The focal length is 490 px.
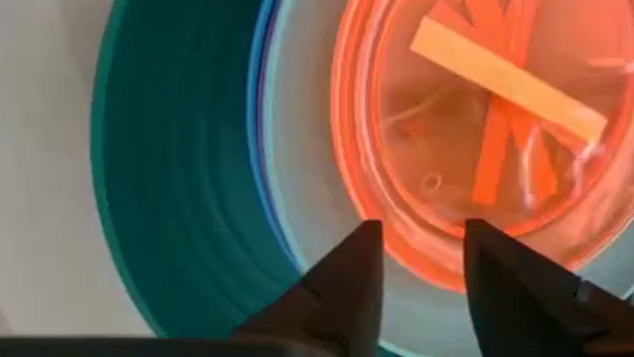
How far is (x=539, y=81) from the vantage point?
0.176 metres

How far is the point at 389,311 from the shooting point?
0.563 ft

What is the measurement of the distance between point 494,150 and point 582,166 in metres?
0.042

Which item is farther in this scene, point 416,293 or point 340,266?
point 416,293

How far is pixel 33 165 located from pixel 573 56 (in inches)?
7.99

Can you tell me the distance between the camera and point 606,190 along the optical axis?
0.626ft

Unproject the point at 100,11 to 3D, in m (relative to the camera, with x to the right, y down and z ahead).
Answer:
(-0.073, -0.057, 0.172)

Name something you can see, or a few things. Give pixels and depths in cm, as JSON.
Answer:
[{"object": "dark green plate", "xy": [180, 139], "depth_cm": 16.5}, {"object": "translucent orange plate", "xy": [506, 78], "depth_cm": 17.3}]

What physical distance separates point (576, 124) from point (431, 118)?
0.064 metres

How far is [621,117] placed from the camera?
184 millimetres

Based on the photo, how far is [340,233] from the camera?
0.531 ft

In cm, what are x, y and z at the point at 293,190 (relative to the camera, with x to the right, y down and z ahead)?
(-0.7, 0.4, 15.1)

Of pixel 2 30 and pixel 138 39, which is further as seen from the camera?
pixel 2 30

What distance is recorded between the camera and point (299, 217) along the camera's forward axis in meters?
0.153

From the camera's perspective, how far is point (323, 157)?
0.509ft

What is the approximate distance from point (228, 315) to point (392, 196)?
7.5cm

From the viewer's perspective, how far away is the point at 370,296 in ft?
0.249

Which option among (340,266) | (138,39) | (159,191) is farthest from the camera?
(159,191)
